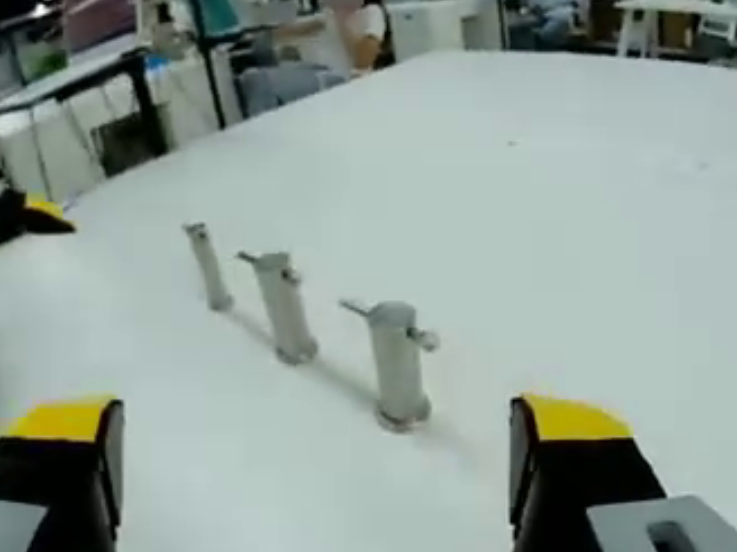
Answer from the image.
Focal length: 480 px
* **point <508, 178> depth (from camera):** 432 mm
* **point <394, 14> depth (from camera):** 3339 mm
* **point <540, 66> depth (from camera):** 843 mm
